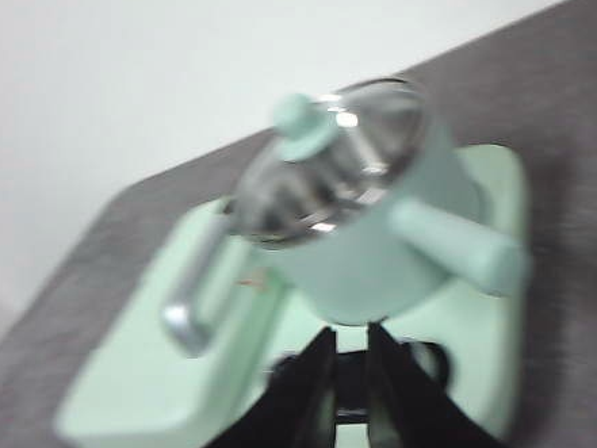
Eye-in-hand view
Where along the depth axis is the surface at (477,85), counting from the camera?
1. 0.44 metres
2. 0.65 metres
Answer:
2. 0.65 metres
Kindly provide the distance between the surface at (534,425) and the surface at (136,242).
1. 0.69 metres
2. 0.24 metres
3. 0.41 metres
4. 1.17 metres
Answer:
1. 0.69 metres
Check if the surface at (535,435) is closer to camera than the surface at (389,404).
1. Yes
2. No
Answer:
2. No
